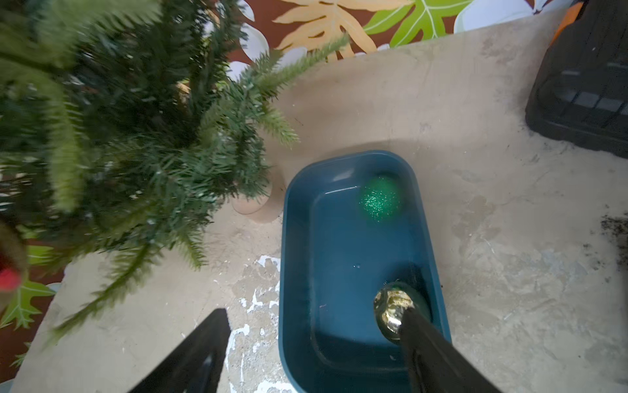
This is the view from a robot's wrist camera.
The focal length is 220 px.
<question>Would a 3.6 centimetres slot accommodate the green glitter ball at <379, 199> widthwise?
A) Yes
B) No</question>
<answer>B</answer>
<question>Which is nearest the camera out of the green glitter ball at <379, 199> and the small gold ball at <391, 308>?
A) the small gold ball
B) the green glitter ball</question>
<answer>A</answer>
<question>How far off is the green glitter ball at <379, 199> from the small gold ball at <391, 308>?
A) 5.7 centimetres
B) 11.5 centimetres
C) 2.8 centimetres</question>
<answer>B</answer>
